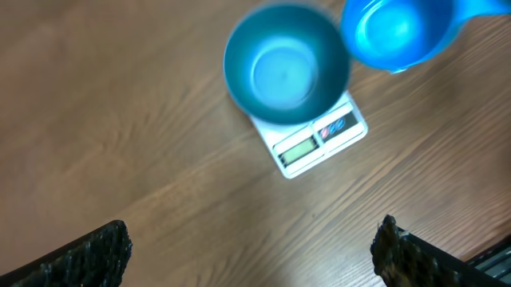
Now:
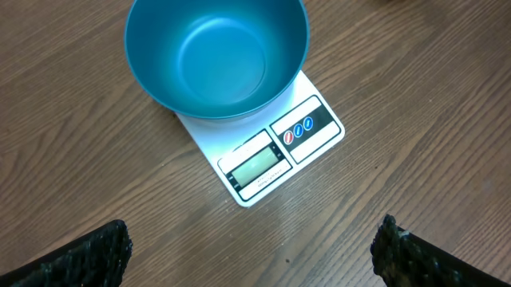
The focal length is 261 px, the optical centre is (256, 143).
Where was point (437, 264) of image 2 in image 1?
on the gripper
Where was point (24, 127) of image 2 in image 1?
[135, 107]
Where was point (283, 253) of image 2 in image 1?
[310, 210]
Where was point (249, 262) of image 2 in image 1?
[287, 214]
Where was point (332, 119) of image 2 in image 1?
[358, 122]
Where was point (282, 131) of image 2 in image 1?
[320, 128]
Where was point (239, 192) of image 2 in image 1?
[285, 168]
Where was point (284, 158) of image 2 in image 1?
[319, 147]
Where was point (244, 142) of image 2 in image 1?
[292, 133]
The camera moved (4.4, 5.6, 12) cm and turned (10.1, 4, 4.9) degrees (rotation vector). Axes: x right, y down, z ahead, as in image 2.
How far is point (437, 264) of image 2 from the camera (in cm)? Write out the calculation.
Same point in image 1: it moves with the camera, so can't triangulate
Depth ≈ 6.6 cm
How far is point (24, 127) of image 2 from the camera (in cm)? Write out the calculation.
Same point in image 1: (135, 107)
Lens distortion: small
Corrected for the turn = (135, 107) rotated by (-10.1, -4, -4.9) degrees = (112, 164)
Shift in x = 112 - 24 = 88 px
Pixels from centre = 112 - 256 = -144 px
Depth = (focal length · move right - pixels from centre · move ahead) / shift = (261 · 4.4 - (-144) · 12) / 88 = (1148.4 - (-1728)) / 88 = 2876.4 / 88 = 32.7 cm
